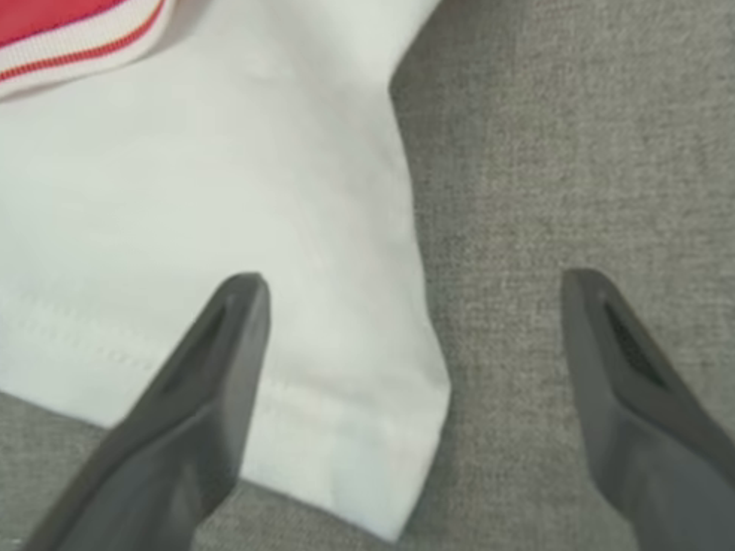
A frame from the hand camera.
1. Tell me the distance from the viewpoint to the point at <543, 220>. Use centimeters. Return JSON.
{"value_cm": 11.7}
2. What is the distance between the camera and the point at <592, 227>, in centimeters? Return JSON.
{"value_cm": 11.3}
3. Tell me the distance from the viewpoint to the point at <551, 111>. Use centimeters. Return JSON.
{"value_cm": 12.2}
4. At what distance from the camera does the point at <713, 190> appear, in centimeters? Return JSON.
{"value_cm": 10.7}
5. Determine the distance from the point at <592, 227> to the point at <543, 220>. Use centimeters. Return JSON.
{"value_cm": 0.8}
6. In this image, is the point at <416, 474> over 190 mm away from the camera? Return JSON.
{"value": false}
